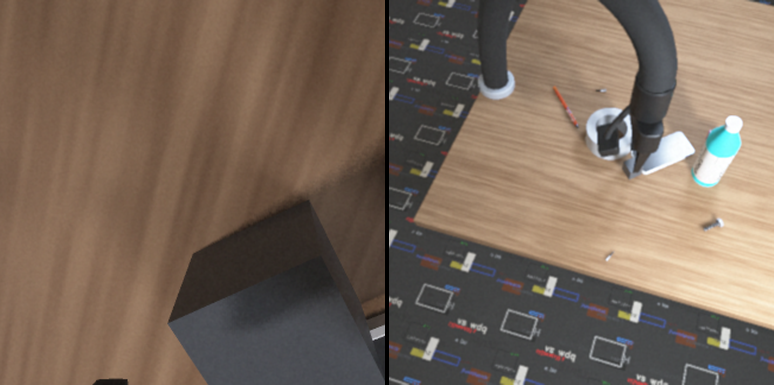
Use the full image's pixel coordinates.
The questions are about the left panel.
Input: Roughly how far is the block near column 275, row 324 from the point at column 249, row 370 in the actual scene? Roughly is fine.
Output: 12 mm.
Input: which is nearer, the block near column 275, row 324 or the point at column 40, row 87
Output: The block near column 275, row 324.
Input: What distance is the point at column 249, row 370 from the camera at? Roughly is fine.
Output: 99 mm.
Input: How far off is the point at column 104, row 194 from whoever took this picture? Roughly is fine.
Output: 128 mm.
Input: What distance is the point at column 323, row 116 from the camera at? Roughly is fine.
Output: 114 mm.
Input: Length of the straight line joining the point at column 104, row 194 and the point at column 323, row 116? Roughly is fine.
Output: 56 mm.
